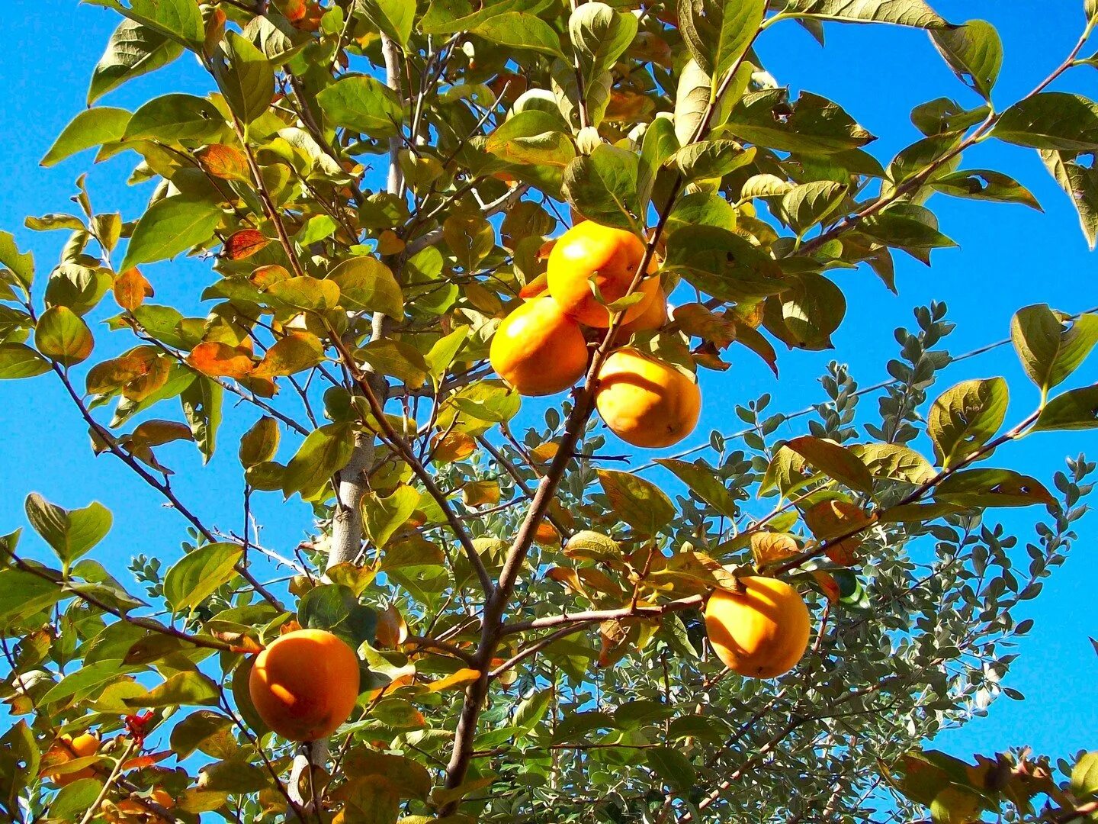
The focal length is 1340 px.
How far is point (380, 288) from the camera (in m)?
1.004
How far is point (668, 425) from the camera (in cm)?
90.2
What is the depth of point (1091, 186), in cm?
90.1
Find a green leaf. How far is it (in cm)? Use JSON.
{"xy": [796, 123], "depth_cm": 81.0}
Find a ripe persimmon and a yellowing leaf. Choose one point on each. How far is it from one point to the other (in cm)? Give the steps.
Ripe persimmon: at (306, 684), depth ≈ 91.7 cm
Yellowing leaf: at (290, 356), depth ≈ 100.7 cm
Offset in the image plane ≈ 23.0 cm
Depth offset = 100.7 − 91.7 = 9.0 cm
Total distance = √(offset in the image plane² + depth offset²) = √(23.0² + 9.0²) = 24.7 cm
